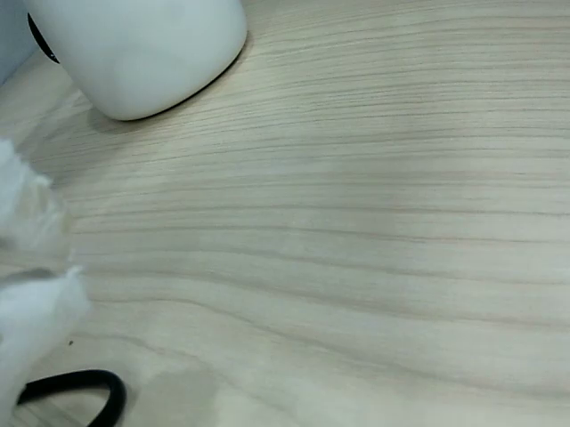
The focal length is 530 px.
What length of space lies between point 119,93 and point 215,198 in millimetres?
46

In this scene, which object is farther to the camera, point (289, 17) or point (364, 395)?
point (289, 17)

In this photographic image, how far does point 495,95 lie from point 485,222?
0.094ft

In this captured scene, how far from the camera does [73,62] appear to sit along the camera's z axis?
0.358 ft

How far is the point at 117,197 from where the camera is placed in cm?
10.9

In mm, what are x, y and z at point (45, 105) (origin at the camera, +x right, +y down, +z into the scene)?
(-106, -49, 183)

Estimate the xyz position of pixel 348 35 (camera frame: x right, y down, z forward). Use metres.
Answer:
(0.009, -0.044, 0.115)

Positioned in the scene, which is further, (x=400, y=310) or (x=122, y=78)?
(x=122, y=78)

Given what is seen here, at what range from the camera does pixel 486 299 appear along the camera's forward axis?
0.198ft

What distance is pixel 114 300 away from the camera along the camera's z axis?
8.6cm

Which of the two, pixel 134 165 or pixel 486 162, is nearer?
pixel 486 162

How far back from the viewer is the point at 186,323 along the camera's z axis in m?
0.077

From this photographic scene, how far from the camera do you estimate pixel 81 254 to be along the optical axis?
0.101m

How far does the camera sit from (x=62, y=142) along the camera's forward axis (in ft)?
0.486

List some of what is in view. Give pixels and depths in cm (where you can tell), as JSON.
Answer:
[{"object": "black cable", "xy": [79, 387]}, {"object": "mug", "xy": [142, 44], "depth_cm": 10.6}]

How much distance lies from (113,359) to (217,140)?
0.169 feet

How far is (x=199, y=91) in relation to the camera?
0.416 ft

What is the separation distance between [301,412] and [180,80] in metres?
0.087
